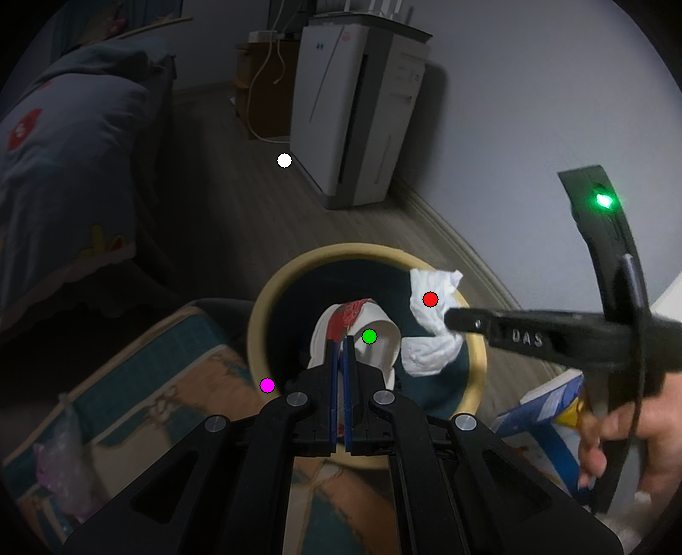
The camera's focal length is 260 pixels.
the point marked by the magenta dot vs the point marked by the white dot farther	the point marked by the white dot
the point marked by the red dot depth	8.8 in
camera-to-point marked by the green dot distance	5.6 in
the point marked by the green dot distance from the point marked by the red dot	4.1 in
